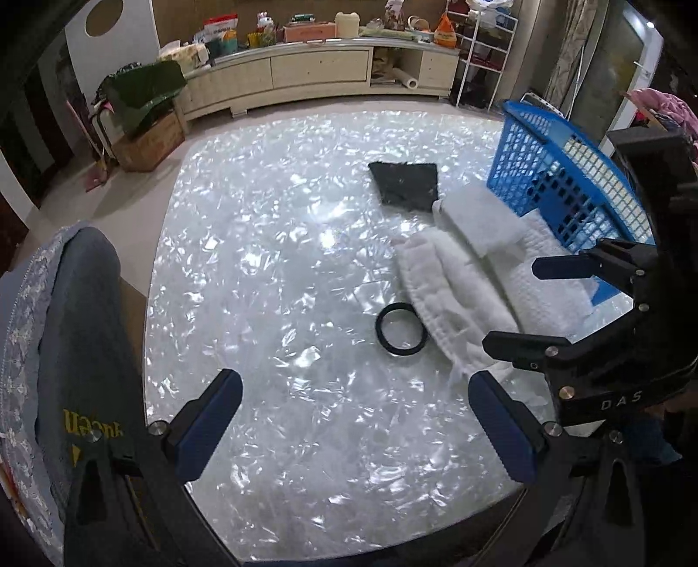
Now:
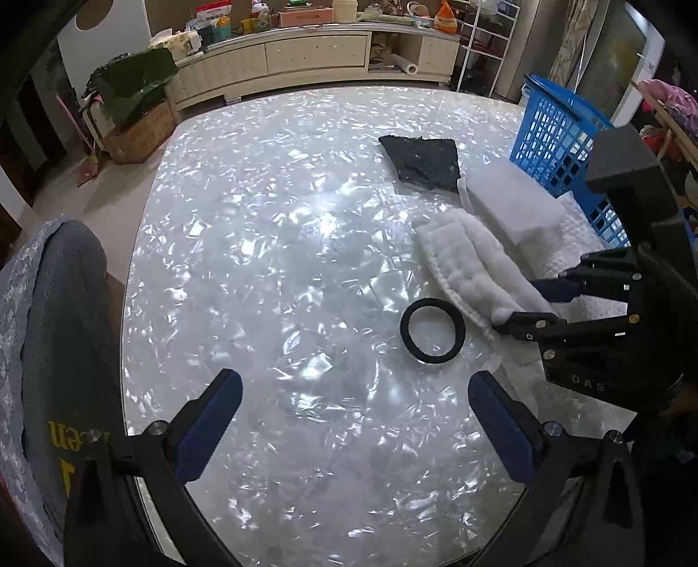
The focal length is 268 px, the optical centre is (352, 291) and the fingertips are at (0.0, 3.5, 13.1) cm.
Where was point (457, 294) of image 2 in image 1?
[422, 303]
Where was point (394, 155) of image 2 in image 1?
[379, 181]
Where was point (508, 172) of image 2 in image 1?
[478, 195]
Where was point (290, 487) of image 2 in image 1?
[283, 455]
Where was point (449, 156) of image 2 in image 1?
[429, 180]
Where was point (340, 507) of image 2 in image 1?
[323, 475]
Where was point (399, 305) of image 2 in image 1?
[377, 309]
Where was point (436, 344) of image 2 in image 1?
[405, 340]
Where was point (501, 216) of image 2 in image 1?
[468, 234]
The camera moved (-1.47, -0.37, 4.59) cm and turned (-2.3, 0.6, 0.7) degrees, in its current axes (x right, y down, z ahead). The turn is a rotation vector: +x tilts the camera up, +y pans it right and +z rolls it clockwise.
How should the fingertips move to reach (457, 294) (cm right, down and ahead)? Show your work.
Same point in image 1: (422, 303)
Lens distortion: too large to triangulate
Depth by eye ≈ 18.5 cm
Right of the camera ≈ 7.7 cm
Down from the camera ≈ 0.2 cm
From the fingertips = (right, down, depth) - fingertips = (7.7, 0.2, 18.5) - (0.0, 3.5, 13.1) = (7.7, -3.3, 5.4) cm
Would closing now pinch that exact spot? no
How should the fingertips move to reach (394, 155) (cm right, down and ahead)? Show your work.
Same point in image 1: (379, 181)
Lens distortion: too large to triangulate
Depth by eye ≈ 24.8 cm
Right of the camera ≈ 4.3 cm
Down from the camera ≈ -14.0 cm
From the fingertips = (right, down, depth) - fingertips = (4.3, -14.0, 24.8) - (0.0, 3.5, 13.1) = (4.3, -17.5, 11.7) cm
Would closing now pinch that exact spot? no
